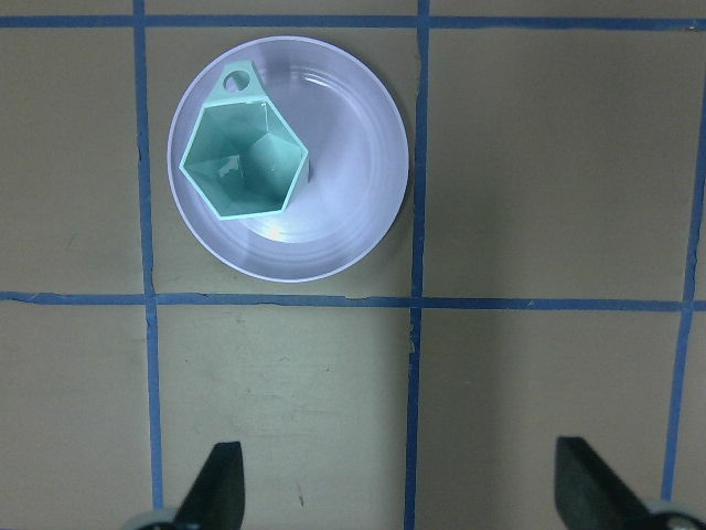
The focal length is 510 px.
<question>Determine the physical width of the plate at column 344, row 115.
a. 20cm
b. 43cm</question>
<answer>a</answer>
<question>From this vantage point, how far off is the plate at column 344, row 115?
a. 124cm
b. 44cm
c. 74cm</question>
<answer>b</answer>
